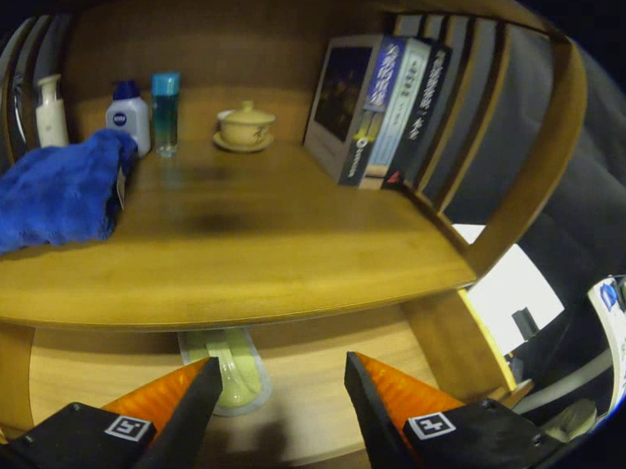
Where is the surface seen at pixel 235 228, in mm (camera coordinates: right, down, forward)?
(-67, -7, 221)

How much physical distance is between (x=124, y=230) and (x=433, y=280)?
0.28 m

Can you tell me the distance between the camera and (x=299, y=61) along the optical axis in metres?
0.35

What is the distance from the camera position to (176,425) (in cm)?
6.1

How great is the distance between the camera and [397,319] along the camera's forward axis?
31.0 centimetres

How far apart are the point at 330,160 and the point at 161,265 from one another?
0.26 metres

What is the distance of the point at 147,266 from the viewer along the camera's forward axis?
0.17m

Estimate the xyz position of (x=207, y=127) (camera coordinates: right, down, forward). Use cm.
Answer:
(-17.4, -21.3, 39.0)

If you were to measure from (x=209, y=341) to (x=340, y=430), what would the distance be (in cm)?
16.3

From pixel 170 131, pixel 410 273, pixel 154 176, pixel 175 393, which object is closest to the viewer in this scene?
pixel 175 393

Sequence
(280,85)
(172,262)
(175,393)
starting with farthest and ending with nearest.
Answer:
(280,85)
(172,262)
(175,393)

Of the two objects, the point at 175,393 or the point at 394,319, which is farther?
the point at 394,319

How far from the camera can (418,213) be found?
308 millimetres

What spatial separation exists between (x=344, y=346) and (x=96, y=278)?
25.0cm

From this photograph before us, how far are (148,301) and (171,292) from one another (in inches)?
0.73

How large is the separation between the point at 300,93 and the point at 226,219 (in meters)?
0.32

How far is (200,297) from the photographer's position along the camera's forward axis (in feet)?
0.52

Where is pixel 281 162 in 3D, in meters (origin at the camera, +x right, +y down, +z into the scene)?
(-0.043, -0.116, 0.358)

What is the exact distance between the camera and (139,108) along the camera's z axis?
0.891 ft

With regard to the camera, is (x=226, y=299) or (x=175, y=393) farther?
(x=226, y=299)

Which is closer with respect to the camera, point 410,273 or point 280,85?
point 410,273

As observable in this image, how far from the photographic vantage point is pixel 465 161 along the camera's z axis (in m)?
0.24

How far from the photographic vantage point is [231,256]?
0.634 ft
